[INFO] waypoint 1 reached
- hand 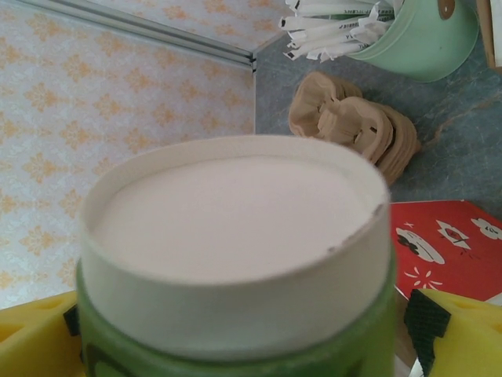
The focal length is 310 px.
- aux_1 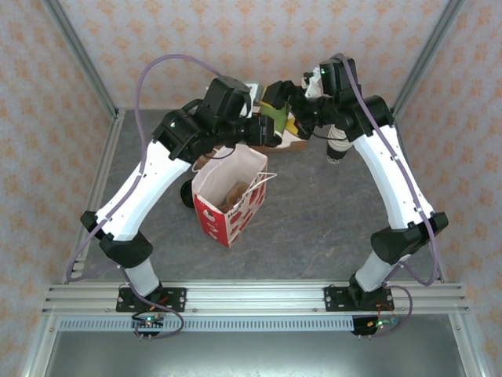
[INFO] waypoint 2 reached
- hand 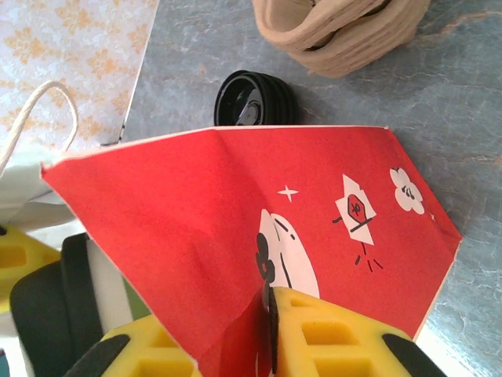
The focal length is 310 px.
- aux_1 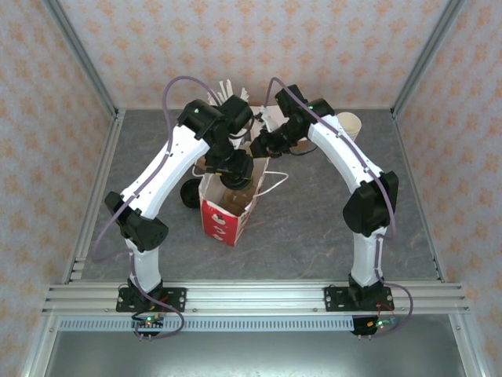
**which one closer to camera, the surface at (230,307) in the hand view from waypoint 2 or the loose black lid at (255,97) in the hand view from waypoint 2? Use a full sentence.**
Of the surface at (230,307) in the hand view from waypoint 2 and the loose black lid at (255,97) in the hand view from waypoint 2, the one in front from the camera's view is the surface at (230,307) in the hand view from waypoint 2.

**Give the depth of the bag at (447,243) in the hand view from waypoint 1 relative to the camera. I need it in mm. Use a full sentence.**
Relative to the camera, the bag at (447,243) in the hand view from waypoint 1 sits at a depth of 262 mm.

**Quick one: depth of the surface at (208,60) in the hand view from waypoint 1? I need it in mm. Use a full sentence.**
The surface at (208,60) in the hand view from waypoint 1 has a depth from the camera of 810 mm.

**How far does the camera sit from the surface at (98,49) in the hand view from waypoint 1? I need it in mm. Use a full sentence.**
The distance from the camera to the surface at (98,49) in the hand view from waypoint 1 is 664 mm.

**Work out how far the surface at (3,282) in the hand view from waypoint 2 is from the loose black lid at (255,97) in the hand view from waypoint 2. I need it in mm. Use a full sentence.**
The straight-line distance between the surface at (3,282) in the hand view from waypoint 2 and the loose black lid at (255,97) in the hand view from waypoint 2 is 261 mm.

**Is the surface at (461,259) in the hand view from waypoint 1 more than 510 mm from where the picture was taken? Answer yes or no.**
No.

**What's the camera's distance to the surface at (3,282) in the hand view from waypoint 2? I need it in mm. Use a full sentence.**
The camera's distance to the surface at (3,282) in the hand view from waypoint 2 comes out to 127 mm.

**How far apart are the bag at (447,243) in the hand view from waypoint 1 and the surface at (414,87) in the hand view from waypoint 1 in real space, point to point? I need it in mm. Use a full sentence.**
The estimated distance from the surface at (414,87) in the hand view from waypoint 1 to the bag at (447,243) in the hand view from waypoint 1 is 275 mm.

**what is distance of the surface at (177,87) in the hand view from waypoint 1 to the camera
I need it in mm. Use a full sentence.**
Along the camera's viewing axis, the surface at (177,87) in the hand view from waypoint 1 is 763 mm out.

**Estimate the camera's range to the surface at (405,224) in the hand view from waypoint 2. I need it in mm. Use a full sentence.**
The z-distance from the camera to the surface at (405,224) in the hand view from waypoint 2 is 186 mm.

